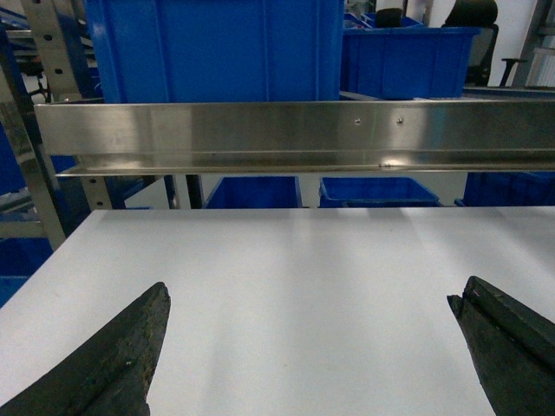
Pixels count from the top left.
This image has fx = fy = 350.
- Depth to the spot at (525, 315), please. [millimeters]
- 80 millimeters.
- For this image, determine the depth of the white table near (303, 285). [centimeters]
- 42.0 centimeters.
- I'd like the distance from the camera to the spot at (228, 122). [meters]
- 0.469 meters.
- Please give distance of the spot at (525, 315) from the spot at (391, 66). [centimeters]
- 95.6 centimeters.
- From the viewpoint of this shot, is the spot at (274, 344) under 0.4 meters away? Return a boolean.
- True
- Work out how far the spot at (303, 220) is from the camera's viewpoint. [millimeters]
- 547 millimeters.
